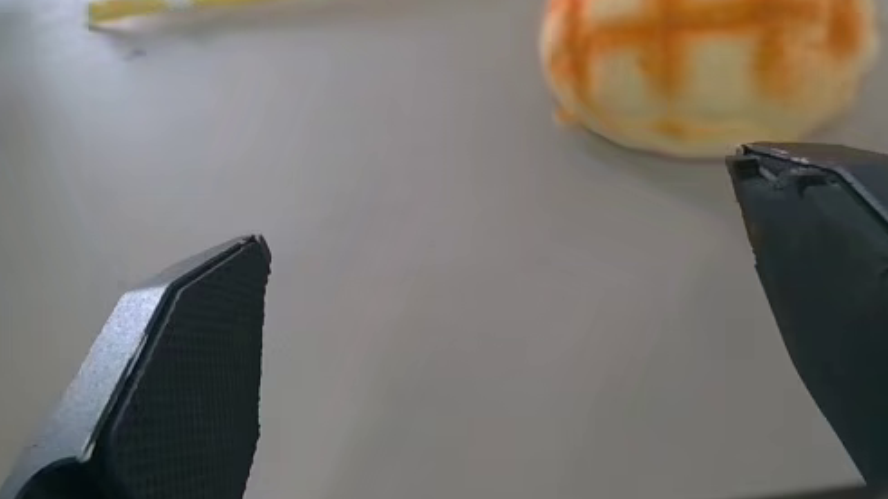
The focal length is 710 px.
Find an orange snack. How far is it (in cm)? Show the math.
Position in the image: (702, 31)
Endpoints: (541, 33), (876, 33)
Span in the image = 876 - 541 = 335 px
Real span ≈ 8.8 cm
Depth = focal length · real span / span in the image = 710 · 8.8 / 335 = 18.7 cm
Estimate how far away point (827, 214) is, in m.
0.07
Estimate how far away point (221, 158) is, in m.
0.24
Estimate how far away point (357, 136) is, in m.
0.23
